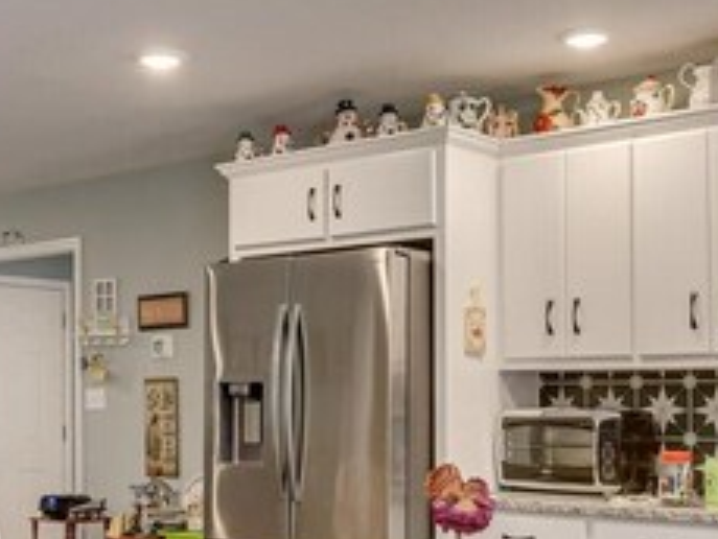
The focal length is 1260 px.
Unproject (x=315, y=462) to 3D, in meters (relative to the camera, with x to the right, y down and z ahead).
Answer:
(-0.16, 0.69, 4.45)

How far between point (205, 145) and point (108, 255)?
104 centimetres

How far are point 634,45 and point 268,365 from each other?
170 centimetres

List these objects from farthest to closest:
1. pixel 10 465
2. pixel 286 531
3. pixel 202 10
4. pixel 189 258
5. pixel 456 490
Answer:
pixel 10 465 → pixel 189 258 → pixel 286 531 → pixel 202 10 → pixel 456 490

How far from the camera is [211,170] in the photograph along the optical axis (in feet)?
19.7

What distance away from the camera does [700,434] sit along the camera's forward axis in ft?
14.2

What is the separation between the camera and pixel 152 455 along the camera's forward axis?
20.0ft

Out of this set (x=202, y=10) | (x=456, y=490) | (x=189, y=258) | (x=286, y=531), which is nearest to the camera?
(x=456, y=490)

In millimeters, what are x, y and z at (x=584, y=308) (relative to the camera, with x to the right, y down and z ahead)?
(763, 137, 4298)

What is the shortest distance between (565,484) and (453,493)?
2213mm

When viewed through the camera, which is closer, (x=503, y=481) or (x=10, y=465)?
(x=503, y=481)

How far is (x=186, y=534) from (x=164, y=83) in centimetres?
196

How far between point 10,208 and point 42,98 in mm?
2355

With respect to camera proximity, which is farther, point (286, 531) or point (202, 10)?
point (286, 531)

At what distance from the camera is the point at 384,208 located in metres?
4.53

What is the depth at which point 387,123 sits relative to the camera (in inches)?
180

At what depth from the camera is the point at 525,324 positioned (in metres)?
4.45

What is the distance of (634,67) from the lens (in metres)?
4.49

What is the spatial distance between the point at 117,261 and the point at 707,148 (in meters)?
3.35

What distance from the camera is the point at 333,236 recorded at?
15.4ft

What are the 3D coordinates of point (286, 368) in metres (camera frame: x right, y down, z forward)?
(-0.27, 0.36, 4.56)

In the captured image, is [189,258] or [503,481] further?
[189,258]

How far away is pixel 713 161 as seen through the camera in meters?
4.01
